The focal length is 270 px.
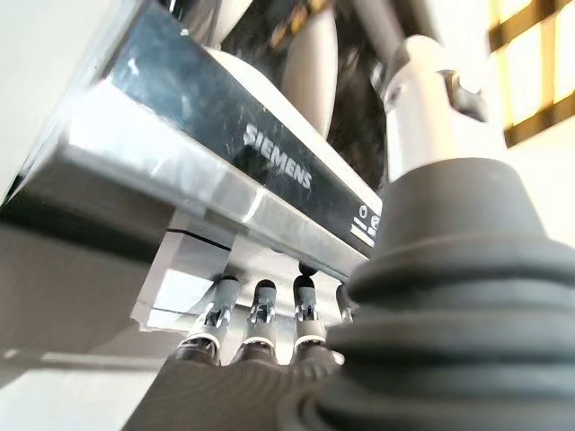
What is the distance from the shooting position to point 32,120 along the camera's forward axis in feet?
1.015

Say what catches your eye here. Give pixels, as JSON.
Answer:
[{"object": "door", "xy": [180, 135]}]
